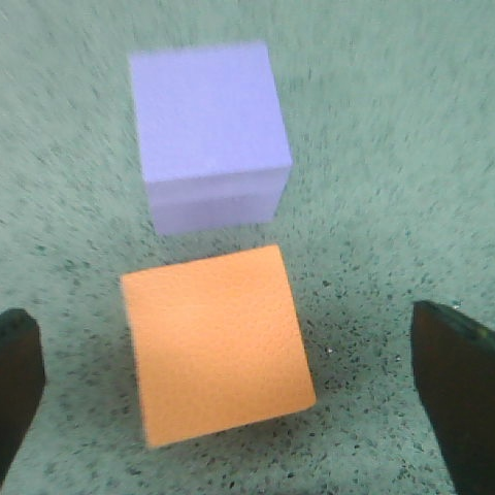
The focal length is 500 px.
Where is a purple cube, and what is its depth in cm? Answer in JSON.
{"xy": [213, 141], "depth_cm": 20.3}
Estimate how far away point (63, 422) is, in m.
0.217
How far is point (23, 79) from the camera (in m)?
0.281
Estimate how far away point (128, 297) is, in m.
0.178
